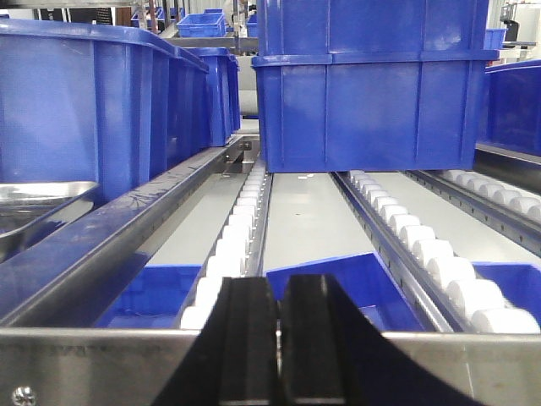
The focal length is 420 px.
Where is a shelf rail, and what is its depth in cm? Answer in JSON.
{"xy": [101, 364], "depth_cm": 15.8}
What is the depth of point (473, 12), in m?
0.588
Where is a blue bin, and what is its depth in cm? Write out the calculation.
Location: (371, 102)
Opposite edges: (259, 114), (480, 109)
Apparent size = √((480 - 259)² + (114 - 109)²) = 221 px
Physical size ≈ 33.3 cm
Distance = focal length × physical size / apparent size = 420 × 33.3 / 221 = 63.3 cm
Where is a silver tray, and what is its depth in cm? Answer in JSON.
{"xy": [41, 198], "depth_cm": 39.4}
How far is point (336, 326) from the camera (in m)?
0.089
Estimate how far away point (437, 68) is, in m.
0.603
